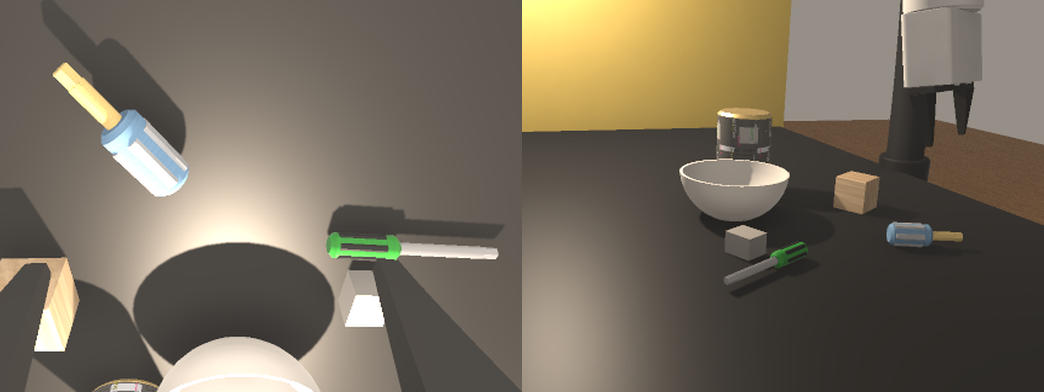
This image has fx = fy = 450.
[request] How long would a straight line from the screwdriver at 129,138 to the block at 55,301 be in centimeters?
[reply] 12.3
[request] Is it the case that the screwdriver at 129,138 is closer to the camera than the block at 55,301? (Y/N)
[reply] Y
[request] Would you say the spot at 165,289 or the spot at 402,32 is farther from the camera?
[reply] spot at 165,289
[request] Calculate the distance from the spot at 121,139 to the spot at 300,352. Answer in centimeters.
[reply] 24.2
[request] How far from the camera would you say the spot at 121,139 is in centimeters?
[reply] 21.2
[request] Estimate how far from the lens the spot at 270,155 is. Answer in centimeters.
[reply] 25.4
